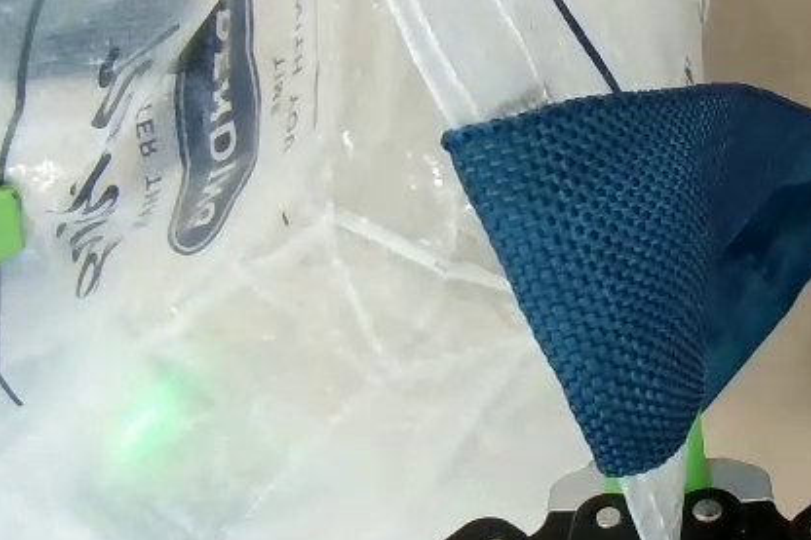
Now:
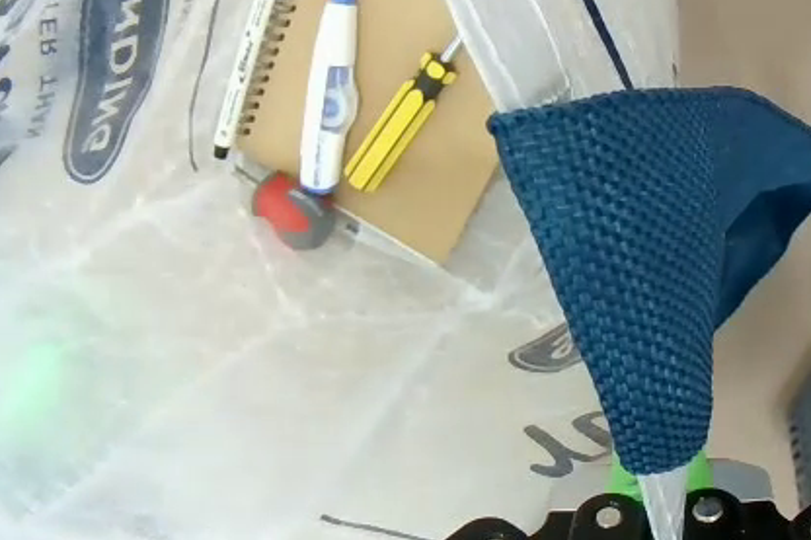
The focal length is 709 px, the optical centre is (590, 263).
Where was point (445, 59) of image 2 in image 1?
hidden
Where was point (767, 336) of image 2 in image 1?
out of view
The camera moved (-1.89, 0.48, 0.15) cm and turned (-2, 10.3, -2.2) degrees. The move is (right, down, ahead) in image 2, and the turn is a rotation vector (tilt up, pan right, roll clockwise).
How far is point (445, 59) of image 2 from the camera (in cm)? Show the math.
Match in image 1: hidden, so can't triangulate
Depth by eye ≈ 35.0 cm
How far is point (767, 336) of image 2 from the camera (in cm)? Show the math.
Match in image 1: out of view, so can't triangulate
Depth by eye ≈ 39.8 cm
